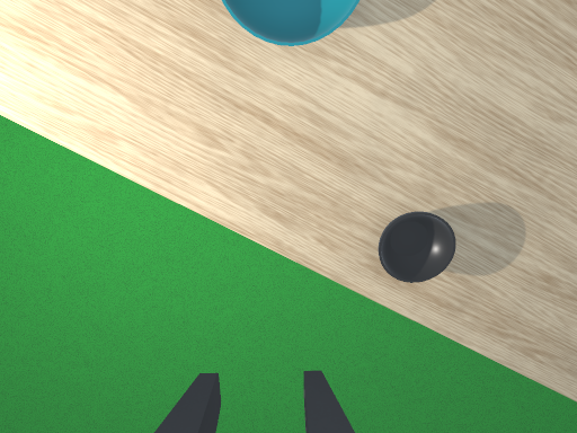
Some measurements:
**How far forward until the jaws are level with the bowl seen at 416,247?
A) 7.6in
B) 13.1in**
B)

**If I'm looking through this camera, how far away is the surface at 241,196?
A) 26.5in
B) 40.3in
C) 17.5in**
C)

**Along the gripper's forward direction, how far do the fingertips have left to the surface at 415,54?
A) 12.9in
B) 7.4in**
A)

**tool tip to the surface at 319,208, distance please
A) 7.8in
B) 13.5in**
B)

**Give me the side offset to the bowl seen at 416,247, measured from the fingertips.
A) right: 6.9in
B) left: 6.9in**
A)

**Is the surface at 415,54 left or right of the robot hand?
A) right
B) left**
A)

